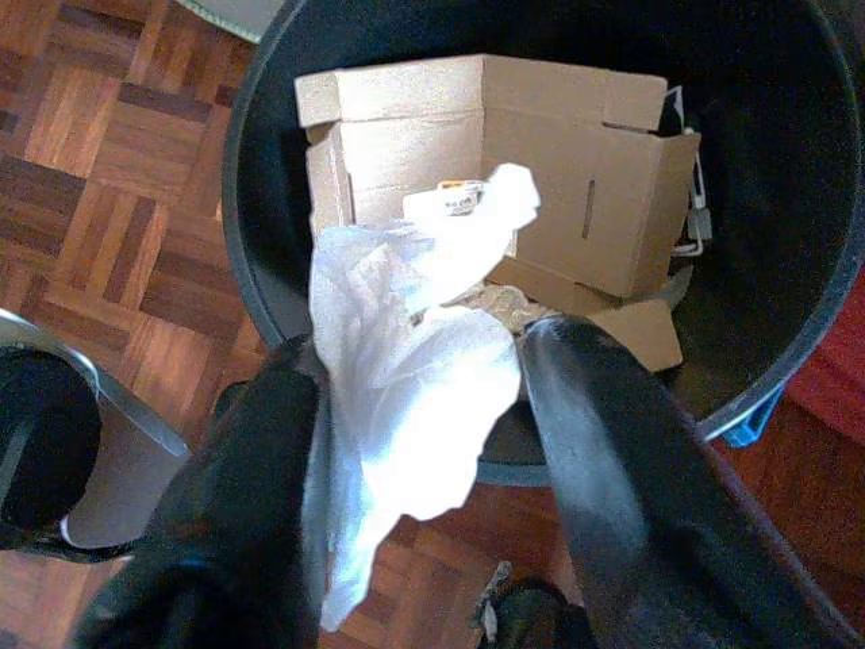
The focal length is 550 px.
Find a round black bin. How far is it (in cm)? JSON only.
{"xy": [767, 70], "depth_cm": 27.9}
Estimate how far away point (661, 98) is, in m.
0.302
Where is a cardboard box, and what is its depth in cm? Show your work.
Pixel: (400, 127)
Edges: (309, 130), (686, 195)
Size in pixels = √((686 − 309)² + (195 − 130)²) = 383 px
Real size ≈ 23.6 cm
Depth = focal length × real size ÷ size in pixels = 550 × 23.6 ÷ 383 = 33.9 cm
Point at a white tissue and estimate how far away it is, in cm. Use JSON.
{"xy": [425, 372], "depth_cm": 9.0}
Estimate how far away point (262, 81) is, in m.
0.281
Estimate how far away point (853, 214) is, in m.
0.231
